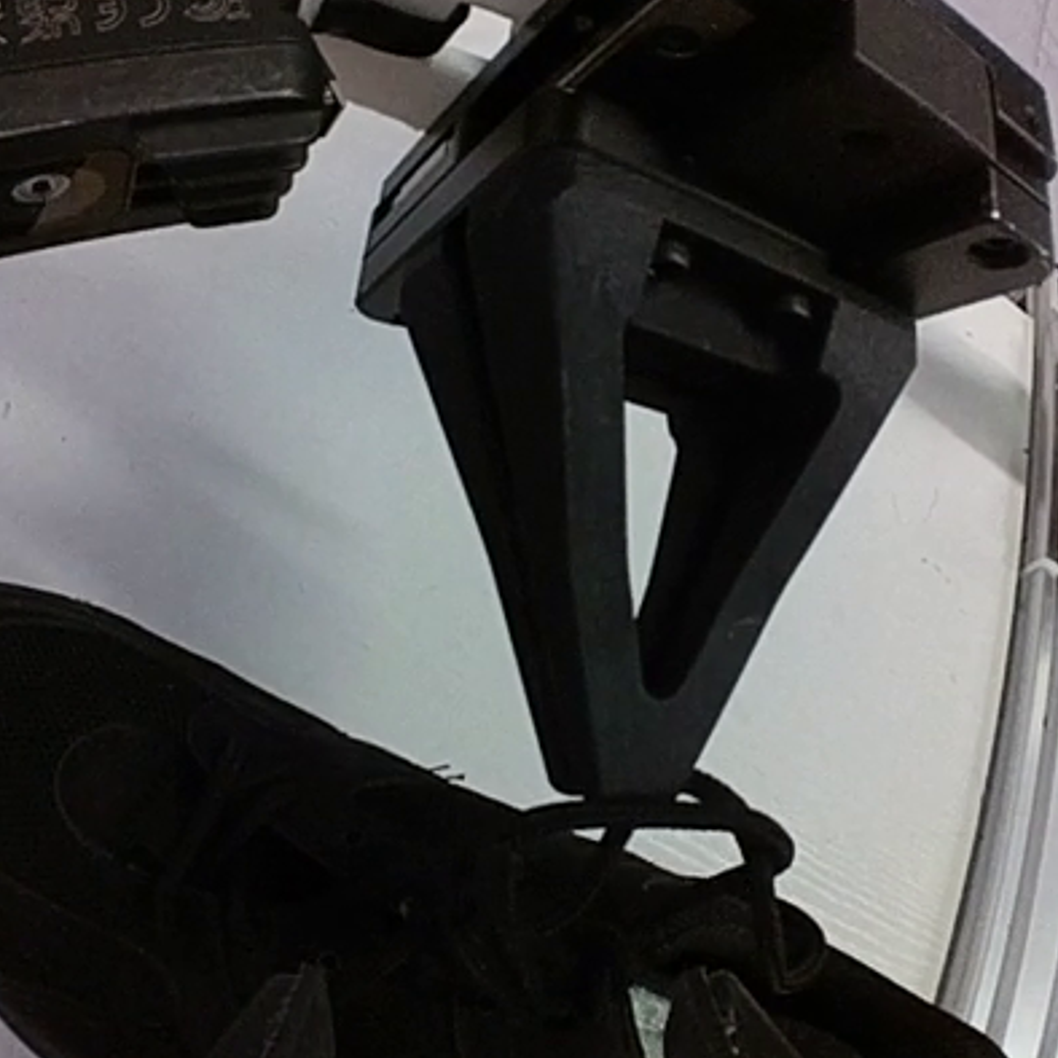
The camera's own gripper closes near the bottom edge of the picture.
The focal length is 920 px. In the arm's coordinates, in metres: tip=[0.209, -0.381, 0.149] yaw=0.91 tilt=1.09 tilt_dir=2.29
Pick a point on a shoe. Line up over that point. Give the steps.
Shoe: pixel (132, 836)
Spot straight below the gripper: (389, 1040)
Offset right in the image ≈ -0.051 m
Offset up in the image ≈ 0.034 m
Image right, in the arm's axes = (cos(yaw), sin(yaw)) = (cos(0.91), sin(0.91)) = (0.614, 0.790)
Image up, in the arm's axes = (-sin(yaw), cos(yaw)) = (-0.790, 0.614)
Move = offset right · image right + offset up · image up = -0.051 · (0.614, 0.790) + 0.034 · (-0.790, 0.614) = (-0.058, -0.019) m
Goal = tip + move = (0.209, -0.381) + (-0.058, -0.019) = (0.151, -0.400) m
Distance to move = √((-0.058)² + (-0.019)²) = 0.061 m
Lined up before the move (within 0.02 m)? 0.061 ≥ 0.02, so no
